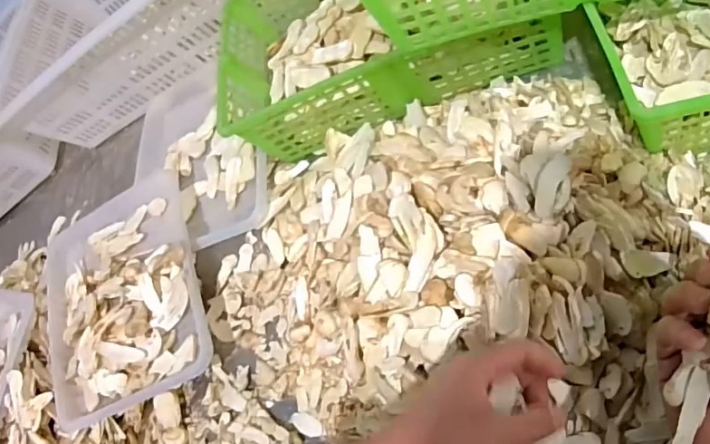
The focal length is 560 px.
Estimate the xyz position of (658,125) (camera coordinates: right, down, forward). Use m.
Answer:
(0.216, -0.078, 0.355)

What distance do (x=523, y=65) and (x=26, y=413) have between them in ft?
2.159

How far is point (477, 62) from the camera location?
508 millimetres

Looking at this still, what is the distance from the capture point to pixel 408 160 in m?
0.482

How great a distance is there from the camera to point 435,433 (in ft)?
0.916

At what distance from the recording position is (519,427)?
0.288 m

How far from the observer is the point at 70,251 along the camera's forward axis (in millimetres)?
653

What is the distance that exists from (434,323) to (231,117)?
0.287 metres

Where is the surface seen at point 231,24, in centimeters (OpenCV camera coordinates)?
(-14.3, -23.3, 60.6)

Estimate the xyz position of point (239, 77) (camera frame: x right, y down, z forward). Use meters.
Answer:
(-0.126, -0.162, 0.592)

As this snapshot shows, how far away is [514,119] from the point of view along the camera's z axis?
1.471ft

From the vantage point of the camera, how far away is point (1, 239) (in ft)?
3.101

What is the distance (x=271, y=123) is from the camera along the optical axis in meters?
0.527

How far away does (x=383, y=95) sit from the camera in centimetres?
52.5
